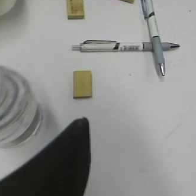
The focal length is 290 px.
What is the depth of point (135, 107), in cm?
36.7
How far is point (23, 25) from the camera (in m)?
0.37
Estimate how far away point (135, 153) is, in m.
0.35
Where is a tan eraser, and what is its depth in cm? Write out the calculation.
Location: (82, 83)
Edge pixels: (82, 70), (82, 98)
Size in the image = 98 − 70 = 28 px
Actual size ≈ 3.4 cm
Depth = focal length × actual size ÷ size in the image = 290 × 3.4 ÷ 28 = 35.2 cm
